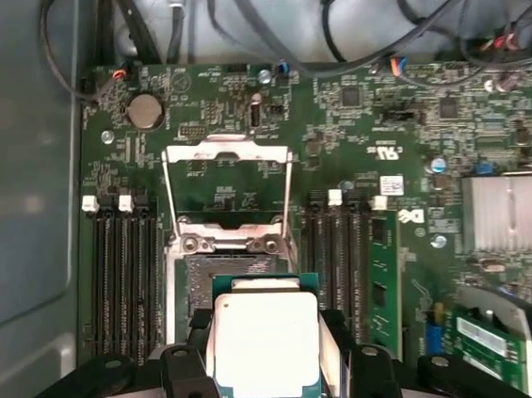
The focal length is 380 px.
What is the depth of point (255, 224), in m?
0.212
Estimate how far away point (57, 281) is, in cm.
20.1
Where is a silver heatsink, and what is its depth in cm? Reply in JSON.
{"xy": [507, 219], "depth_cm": 20.7}
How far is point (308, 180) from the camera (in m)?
0.220
